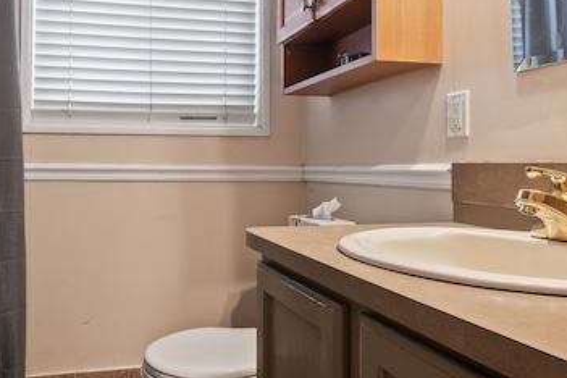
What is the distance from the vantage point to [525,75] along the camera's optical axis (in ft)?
3.76

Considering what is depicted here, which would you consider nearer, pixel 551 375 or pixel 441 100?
pixel 551 375

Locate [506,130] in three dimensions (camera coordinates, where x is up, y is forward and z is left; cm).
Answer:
(14, 120, -50)

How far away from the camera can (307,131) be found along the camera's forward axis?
220 cm

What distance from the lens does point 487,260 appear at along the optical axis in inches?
39.4

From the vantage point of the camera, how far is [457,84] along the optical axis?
1.34 metres

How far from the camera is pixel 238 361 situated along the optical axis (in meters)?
1.44

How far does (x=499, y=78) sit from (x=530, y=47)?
4.2 inches

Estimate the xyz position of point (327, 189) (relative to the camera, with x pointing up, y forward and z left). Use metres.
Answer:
(0.00, 2.03, -0.17)

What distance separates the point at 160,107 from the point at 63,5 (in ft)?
1.84

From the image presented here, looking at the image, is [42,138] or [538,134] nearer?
[538,134]

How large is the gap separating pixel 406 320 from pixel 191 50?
1743 millimetres

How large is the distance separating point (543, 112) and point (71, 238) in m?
1.61

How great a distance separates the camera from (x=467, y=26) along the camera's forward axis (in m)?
1.30

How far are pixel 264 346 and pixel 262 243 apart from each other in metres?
0.21

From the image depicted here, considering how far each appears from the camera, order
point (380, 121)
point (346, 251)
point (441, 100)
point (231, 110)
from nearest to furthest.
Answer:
1. point (346, 251)
2. point (441, 100)
3. point (380, 121)
4. point (231, 110)

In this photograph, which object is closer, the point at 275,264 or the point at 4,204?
the point at 275,264

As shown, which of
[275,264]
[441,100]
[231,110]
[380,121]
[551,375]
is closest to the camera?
[551,375]

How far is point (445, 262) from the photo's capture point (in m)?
1.04

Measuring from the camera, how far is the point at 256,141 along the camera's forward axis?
2.15m

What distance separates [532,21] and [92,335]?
1.77 metres

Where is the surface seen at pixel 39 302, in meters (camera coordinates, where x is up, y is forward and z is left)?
(-0.45, 1.81, 0.96)

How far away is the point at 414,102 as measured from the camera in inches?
59.1
